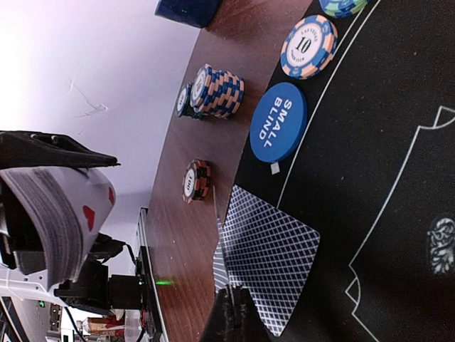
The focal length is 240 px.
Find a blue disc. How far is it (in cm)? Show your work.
Location: (279, 124)
Opposite edges: (264, 161), (293, 85)
Size in pixels = √((293 - 264)² + (161 - 85)²) = 81 px
Actual size ≈ 4.6 cm
Distance from the camera = focal length × actual size / size in pixels = 240 × 4.6 / 81 = 13.6 cm
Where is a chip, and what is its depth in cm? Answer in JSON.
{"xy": [307, 49], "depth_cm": 11.4}
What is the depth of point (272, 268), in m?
0.12
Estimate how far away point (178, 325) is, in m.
0.23
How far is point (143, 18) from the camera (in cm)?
37.1
